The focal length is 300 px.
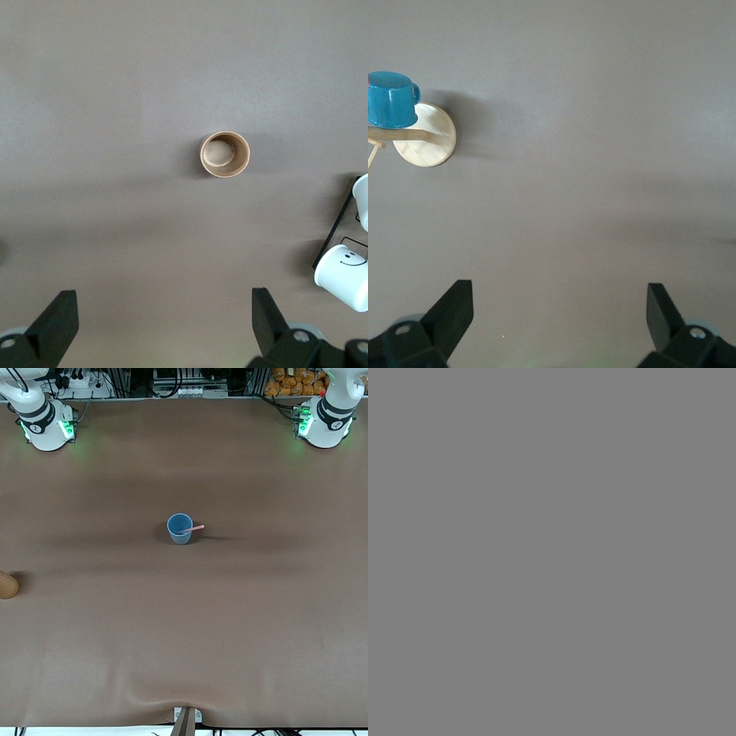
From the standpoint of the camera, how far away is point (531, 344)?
695 millimetres

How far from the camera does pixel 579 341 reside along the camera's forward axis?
2.236ft

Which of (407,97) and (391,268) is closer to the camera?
(407,97)

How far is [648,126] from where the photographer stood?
0.592 metres

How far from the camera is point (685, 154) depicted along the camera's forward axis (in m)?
0.592

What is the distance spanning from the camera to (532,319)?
685mm

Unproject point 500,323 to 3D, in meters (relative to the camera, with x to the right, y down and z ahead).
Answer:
(-0.117, 0.322, 0.694)

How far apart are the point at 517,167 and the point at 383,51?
353mm

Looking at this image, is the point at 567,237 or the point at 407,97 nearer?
the point at 407,97

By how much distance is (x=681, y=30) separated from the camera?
0.559 meters

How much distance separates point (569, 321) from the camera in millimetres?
676

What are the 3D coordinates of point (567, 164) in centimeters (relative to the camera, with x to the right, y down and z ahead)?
(3.4, -4.1, 62.2)

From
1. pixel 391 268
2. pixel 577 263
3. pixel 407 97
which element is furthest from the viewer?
pixel 391 268

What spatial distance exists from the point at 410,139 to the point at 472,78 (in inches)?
6.72

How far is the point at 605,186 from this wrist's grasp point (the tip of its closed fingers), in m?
0.473

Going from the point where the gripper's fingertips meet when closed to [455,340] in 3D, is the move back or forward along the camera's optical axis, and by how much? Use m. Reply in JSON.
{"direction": "back", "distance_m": 0.029}

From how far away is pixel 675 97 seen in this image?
22.76 inches

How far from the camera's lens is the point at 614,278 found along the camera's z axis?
649 mm

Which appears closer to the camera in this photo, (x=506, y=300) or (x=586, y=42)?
(x=586, y=42)

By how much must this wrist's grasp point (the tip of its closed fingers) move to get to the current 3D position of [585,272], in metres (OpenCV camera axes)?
(0.070, 0.133, 0.490)

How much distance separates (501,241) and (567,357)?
12.56 inches

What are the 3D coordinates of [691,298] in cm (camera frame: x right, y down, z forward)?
(31.3, 25.8, 63.7)

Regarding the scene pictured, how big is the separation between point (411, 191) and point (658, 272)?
567mm

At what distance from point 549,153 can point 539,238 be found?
0.185 m

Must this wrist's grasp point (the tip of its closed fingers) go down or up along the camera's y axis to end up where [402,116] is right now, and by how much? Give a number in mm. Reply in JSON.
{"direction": "up", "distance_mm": 174}

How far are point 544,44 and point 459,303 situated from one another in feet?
1.839

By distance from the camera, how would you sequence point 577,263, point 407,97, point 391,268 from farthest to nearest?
point 391,268 → point 577,263 → point 407,97
